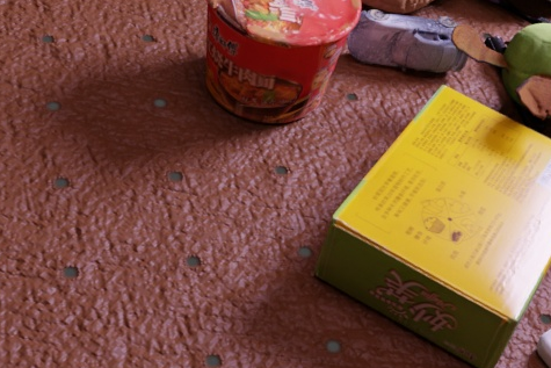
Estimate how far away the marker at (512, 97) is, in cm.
105.7
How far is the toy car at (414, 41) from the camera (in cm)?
103.6
